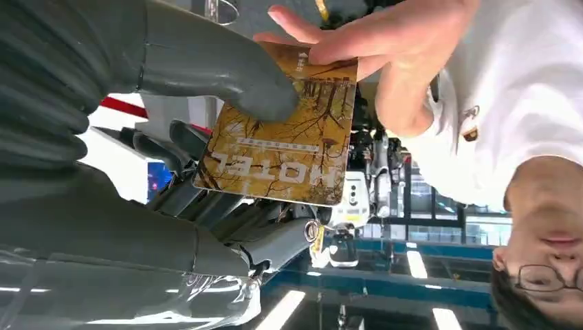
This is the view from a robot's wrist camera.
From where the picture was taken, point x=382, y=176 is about 211.4 cm away.
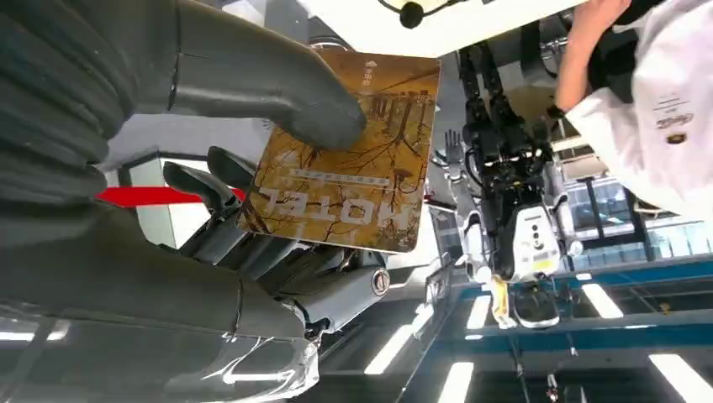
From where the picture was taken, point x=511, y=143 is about 201.2 cm away.
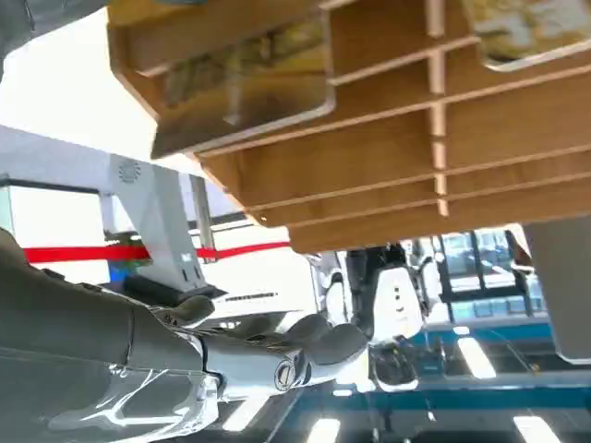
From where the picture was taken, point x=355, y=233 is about 25.7 cm away.
